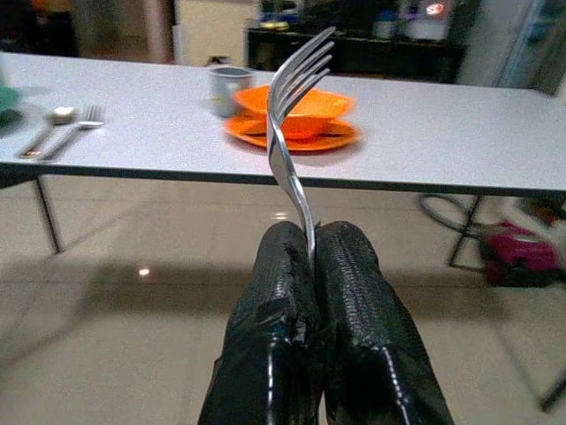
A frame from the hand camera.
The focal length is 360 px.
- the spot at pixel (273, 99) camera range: 115 mm
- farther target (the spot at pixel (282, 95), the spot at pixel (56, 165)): The spot at pixel (56, 165)
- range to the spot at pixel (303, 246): 84 mm
